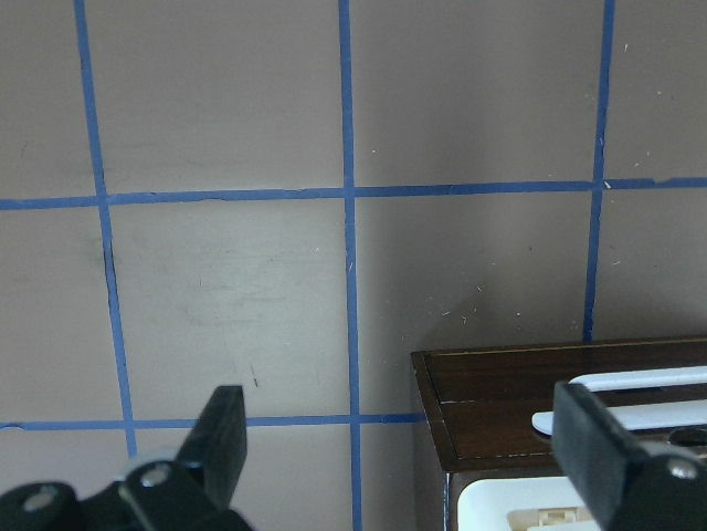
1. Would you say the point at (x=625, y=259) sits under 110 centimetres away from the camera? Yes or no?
yes
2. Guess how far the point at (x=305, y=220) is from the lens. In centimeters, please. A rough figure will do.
around 51 centimetres
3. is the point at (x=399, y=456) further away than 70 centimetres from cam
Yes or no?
no
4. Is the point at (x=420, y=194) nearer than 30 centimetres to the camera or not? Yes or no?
no
